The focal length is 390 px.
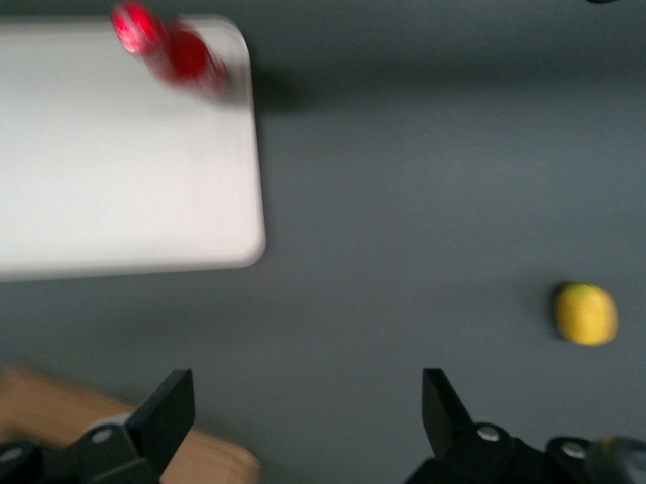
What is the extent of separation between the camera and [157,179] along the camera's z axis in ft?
1.470

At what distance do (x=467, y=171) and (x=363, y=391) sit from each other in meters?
0.311

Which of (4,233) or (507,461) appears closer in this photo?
(507,461)

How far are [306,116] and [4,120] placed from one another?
33.4 cm

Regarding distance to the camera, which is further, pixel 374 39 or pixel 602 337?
pixel 602 337

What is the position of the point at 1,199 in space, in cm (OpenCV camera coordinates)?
(-37.6, -5.0, 44.4)

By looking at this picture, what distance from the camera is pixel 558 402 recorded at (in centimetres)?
53.2

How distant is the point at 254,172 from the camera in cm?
45.0

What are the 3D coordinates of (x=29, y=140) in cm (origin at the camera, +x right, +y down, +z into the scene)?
(-33.4, -11.5, 43.2)

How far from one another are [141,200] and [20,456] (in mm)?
402

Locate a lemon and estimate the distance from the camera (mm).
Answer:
(583, 313), 458 mm

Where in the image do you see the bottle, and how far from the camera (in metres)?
(173,50), 0.296 metres

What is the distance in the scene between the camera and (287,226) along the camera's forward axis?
18.31 inches

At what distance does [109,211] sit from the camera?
1.486ft

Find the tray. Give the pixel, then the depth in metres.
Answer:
[120,180], 0.446 metres

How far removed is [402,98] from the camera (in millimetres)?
440

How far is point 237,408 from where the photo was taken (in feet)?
1.680

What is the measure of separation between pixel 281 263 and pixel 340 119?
0.183 meters

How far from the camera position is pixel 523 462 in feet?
0.297

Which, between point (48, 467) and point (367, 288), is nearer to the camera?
point (48, 467)
